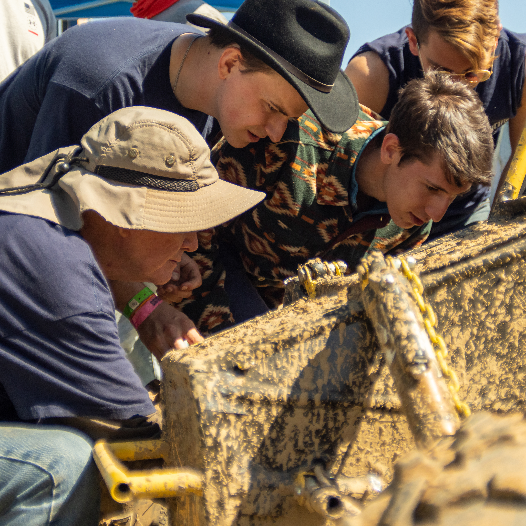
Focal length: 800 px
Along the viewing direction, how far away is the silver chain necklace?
About 1.34 m
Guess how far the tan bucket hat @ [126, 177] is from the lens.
About 1.00 m
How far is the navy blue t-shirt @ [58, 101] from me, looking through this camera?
About 1.26 m
